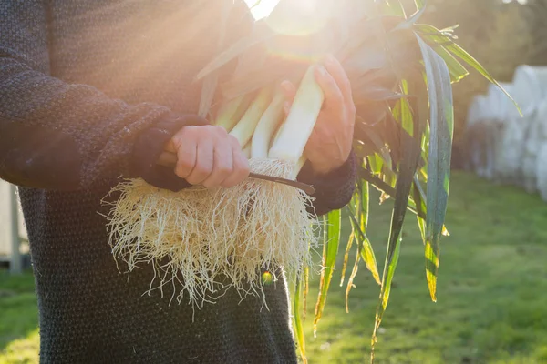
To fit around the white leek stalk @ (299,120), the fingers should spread 4 cm.
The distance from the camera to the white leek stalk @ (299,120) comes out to 143 cm.
